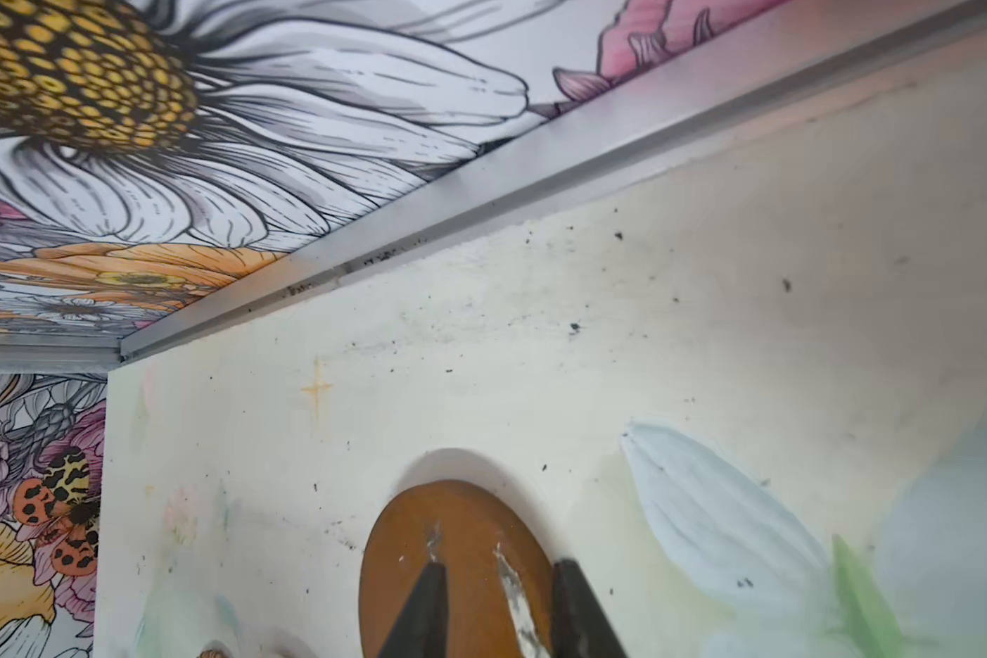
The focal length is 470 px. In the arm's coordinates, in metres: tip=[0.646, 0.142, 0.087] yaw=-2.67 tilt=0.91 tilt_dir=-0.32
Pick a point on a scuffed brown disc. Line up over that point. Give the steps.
Scuffed brown disc: at (448, 522)
Spot straight below the gripper: (641, 514)
Offset right in the picture ≈ -0.076 m
Offset up in the picture ≈ -0.013 m
Picture right, in the arm's axes = (cos(yaw), sin(yaw)) = (cos(-2.67), sin(-2.67)) = (-0.891, -0.454)
Picture up, in the arm's axes = (-sin(yaw), cos(yaw)) = (0.454, -0.891)
Move = offset right * picture right + offset up * picture up = -0.076 * (-0.891, -0.454) + (-0.013) * (0.454, -0.891) = (0.062, 0.046) m
New position = tip + move = (0.646, 0.142) + (0.062, 0.046) = (0.708, 0.188) m
Length of the move = sqrt(0.062^2 + 0.046^2) = 0.077 m
Lined up to begin with (within 0.02 m)? 0.077 >= 0.02, so no
